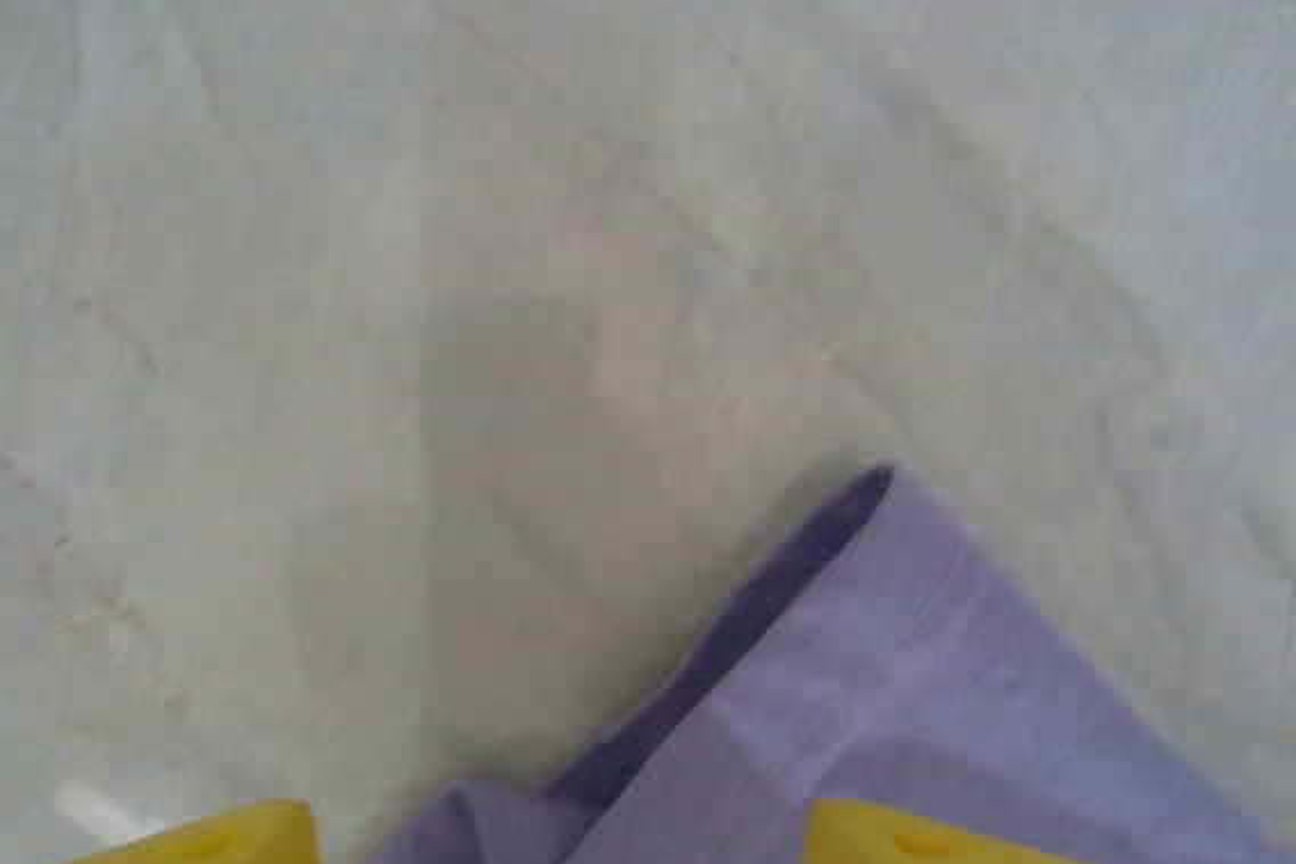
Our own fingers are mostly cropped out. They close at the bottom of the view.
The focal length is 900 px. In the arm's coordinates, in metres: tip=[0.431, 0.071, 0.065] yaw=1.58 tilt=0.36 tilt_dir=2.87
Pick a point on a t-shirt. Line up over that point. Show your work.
T-shirt: at (886, 712)
Going straight down, the gripper lands at: (527, 710)
Offset right in the picture ≈ 0.054 m
Offset up in the picture ≈ 0.000 m
Picture right, in the arm's axes = (cos(yaw), sin(yaw)) = (cos(1.58), sin(1.58)) = (-0.009, 1.000)
Picture up, in the arm's axes = (-sin(yaw), cos(yaw)) = (-1.000, -0.009)
Move = offset right · picture right + offset up · picture up = 0.054 · (-0.009, 1.000) + 0.000 · (-1.000, -0.009) = (0.000, 0.054) m
New position = tip + move = (0.431, 0.071) + (0.000, 0.054) = (0.431, 0.125) m
Distance to move = √(0.000² + 0.054²) = 0.054 m
Lined up to begin with (within 0.02 m)? 0.054 ≥ 0.02, so no
